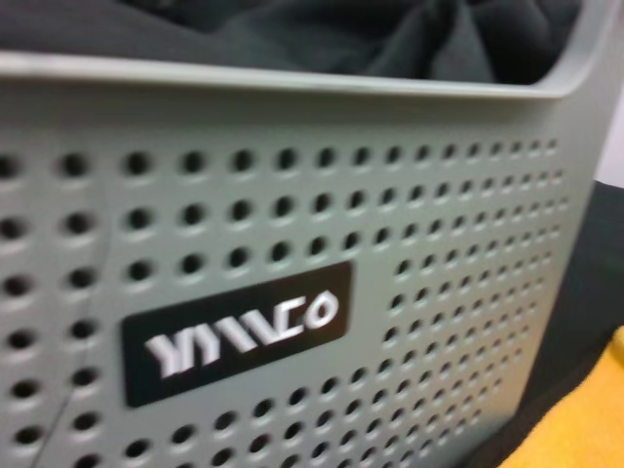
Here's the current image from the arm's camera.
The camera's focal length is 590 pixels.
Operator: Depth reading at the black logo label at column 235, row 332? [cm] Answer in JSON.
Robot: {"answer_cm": 12.4}
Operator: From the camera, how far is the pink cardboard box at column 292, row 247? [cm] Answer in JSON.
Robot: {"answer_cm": null}
